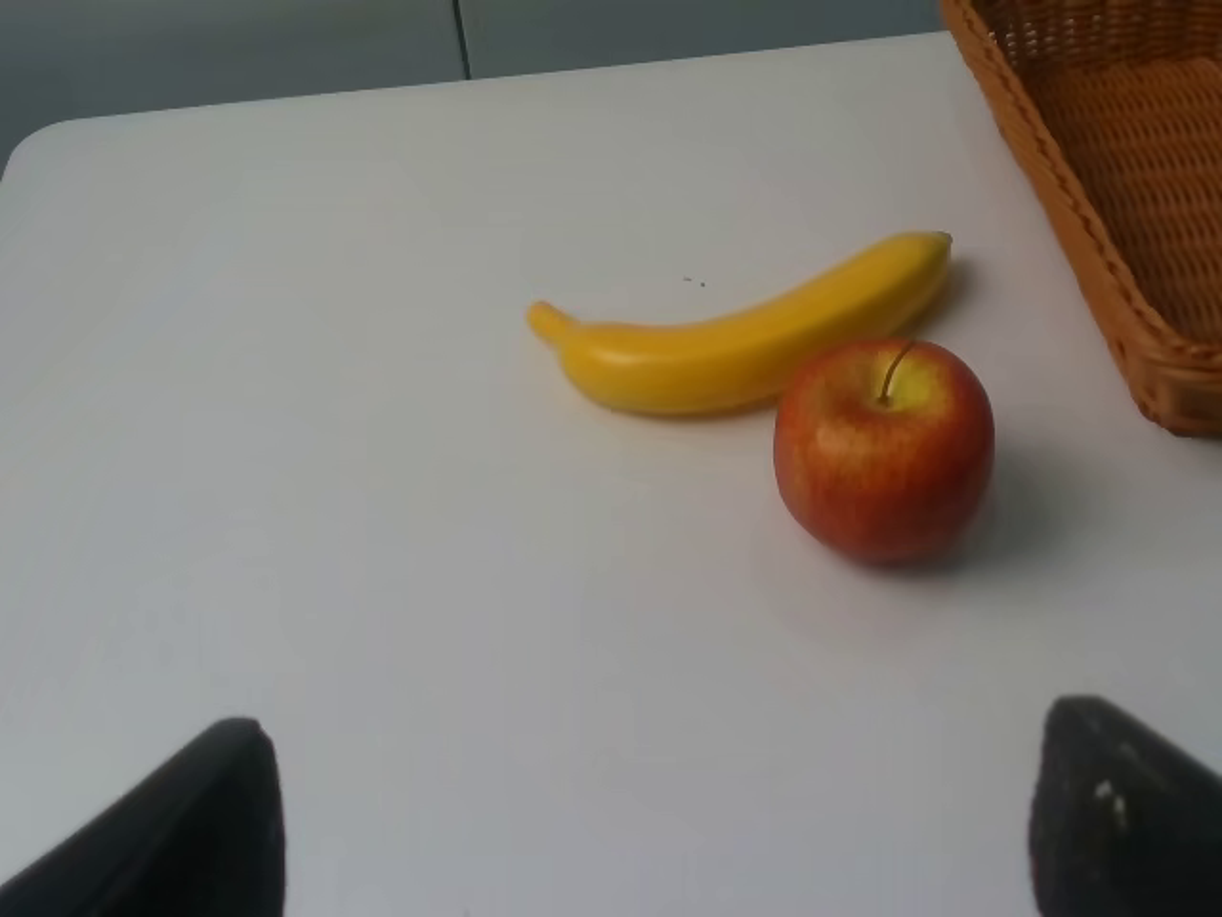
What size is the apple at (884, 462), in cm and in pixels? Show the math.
True size ≈ 8.1 cm
Edge pixels: (884, 341), (884, 562)
Size in the image = 562 - 341 = 221 px
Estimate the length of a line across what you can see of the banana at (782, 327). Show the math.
True size ≈ 16.8 cm
Edge pixels: (564, 369), (932, 300)
Size in the image = sqrt((932 - 564)^2 + (369 - 300)^2) = 374 px
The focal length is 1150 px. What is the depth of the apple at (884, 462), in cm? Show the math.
Depth = focal length * true size / size in the image = 1150 * 8.1 / 221 = 42.1 cm
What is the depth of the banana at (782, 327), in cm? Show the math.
Depth = focal length * true size / size in the image = 1150 * 16.8 / 374 = 51.7 cm
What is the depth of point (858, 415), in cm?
40.5
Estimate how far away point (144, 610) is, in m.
0.445
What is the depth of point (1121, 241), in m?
0.525
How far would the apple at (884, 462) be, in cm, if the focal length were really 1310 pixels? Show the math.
Depth = focal length * true size / size in the image = 1310 * 8.1 / 221 = 48.0 cm
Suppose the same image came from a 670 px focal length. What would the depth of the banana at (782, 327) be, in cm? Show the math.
Depth = focal length * true size / size in the image = 670 * 16.8 / 374 = 30.1 cm
